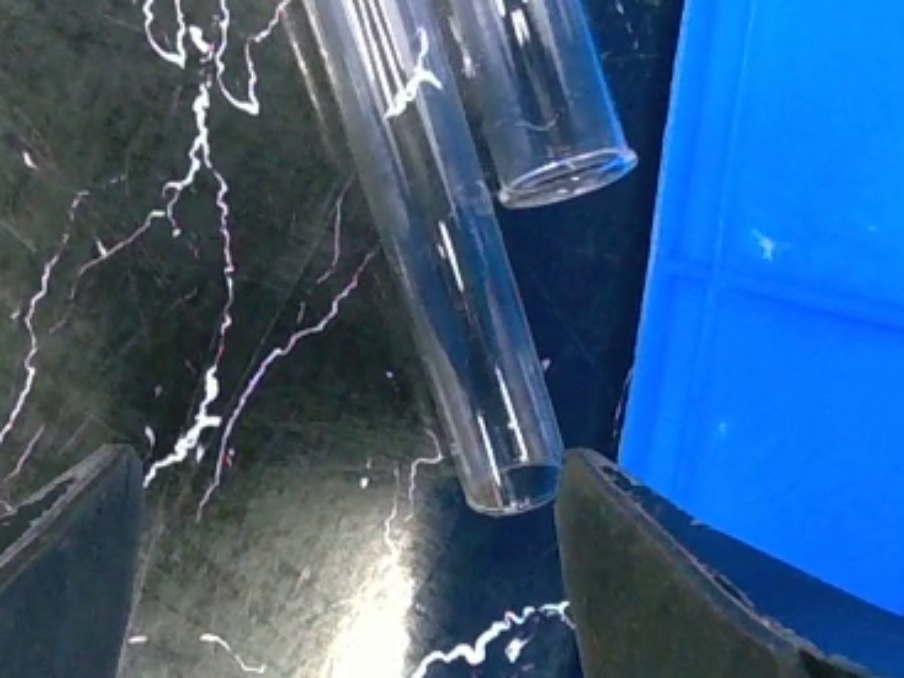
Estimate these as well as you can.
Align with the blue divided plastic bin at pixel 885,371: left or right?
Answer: right
